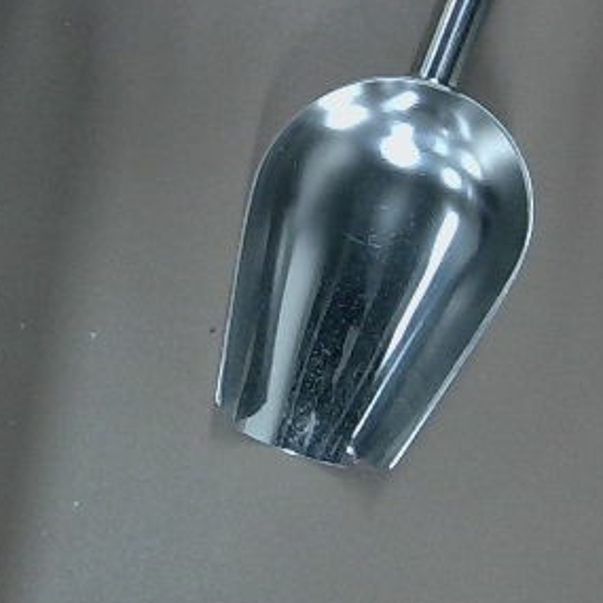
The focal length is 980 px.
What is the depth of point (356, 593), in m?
0.373
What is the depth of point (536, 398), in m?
0.376
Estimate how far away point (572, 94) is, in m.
0.381
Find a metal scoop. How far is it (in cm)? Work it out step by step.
Pixel: (388, 221)
Edges: (333, 91), (532, 211)
Size in the image = sqrt((532 - 333)^2 + (211 - 91)^2) = 232 px
Physical size ≈ 8.0 cm
Distance from the camera = focal length * physical size / size in the image = 980 * 8.0 / 232 = 33.8 cm
